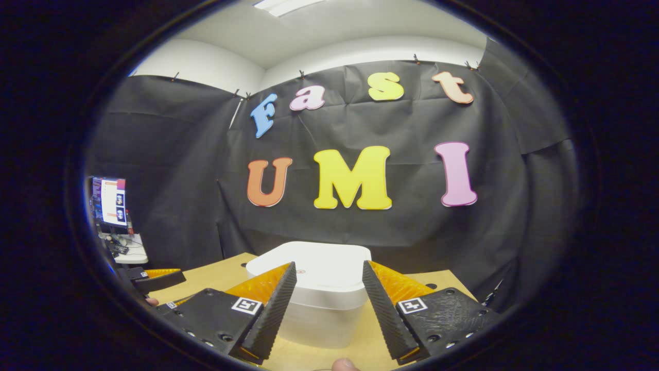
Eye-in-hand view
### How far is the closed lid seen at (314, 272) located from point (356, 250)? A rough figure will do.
14 centimetres

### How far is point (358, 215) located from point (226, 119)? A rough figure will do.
133 centimetres

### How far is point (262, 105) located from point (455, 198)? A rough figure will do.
137 centimetres

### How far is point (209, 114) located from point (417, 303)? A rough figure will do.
156 centimetres

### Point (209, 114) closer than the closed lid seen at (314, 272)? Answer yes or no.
no

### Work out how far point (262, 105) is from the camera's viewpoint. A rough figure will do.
101 centimetres

